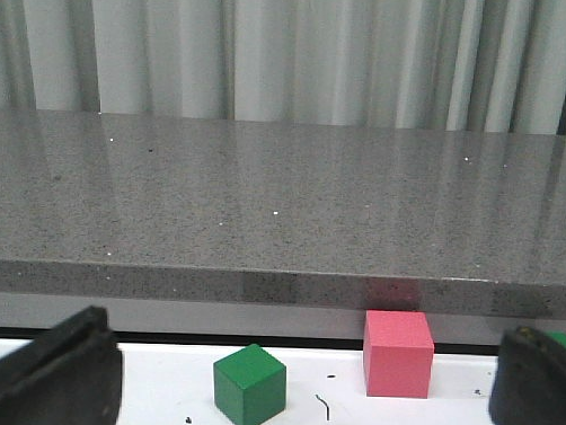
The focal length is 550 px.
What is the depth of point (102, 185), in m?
0.752
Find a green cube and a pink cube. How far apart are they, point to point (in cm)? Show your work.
Green cube: pixel (248, 378), depth ≈ 47.9 cm
Pink cube: pixel (397, 339), depth ≈ 51.9 cm
Difference in the image plane ≈ 13.7 cm
Depth difference = 51.9 - 47.9 = 4.0 cm
Straight-line distance = √(difference in the image plane² + depth difference²) = √(13.7² + 4.0²) = 14.3 cm
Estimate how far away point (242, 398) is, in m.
0.470
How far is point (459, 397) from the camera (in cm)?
54.0
